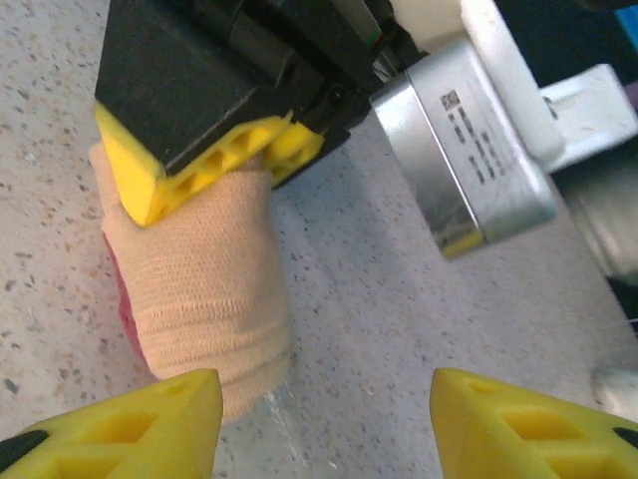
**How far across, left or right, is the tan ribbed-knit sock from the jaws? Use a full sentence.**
The lateral shift required before the jaws line up with the tan ribbed-knit sock is 4 centimeters left.

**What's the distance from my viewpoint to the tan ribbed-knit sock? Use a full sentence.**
The depth of the tan ribbed-knit sock is 12 centimeters.

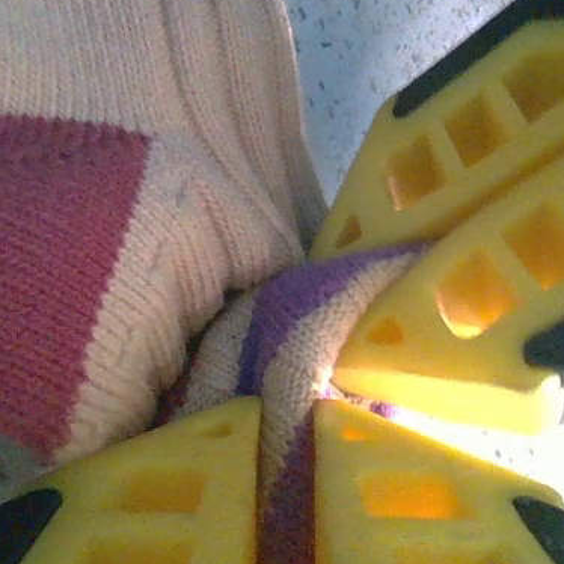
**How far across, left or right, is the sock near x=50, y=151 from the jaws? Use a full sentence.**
The lateral shift required before the jaws line up with the sock near x=50, y=151 is 3 centimeters left.

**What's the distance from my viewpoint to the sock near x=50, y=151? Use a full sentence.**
The depth of the sock near x=50, y=151 is 8 centimeters.

